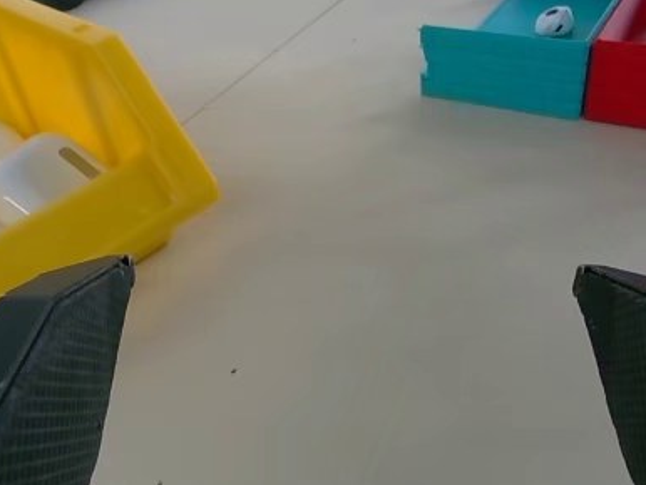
Prompt: Checking: how far is the surface at x=512, y=9 from my camera right now?
Response: ~416 mm.

Prompt: Checking: how far is the surface at x=114, y=246 from my camera right now?
Response: ~275 mm.

Prompt: Checking: how far is the surface at x=613, y=383 from my camera right now?
Response: ~92 mm.

Prompt: Checking: how far is the surface at x=89, y=323 from my camera right now?
Response: ~82 mm.

Prompt: Checking: how far is the surface at x=615, y=17 from my camera right now?
Response: ~326 mm.

Prompt: Checking: how far is the surface at x=452, y=42 from my camera right now?
Response: ~336 mm.

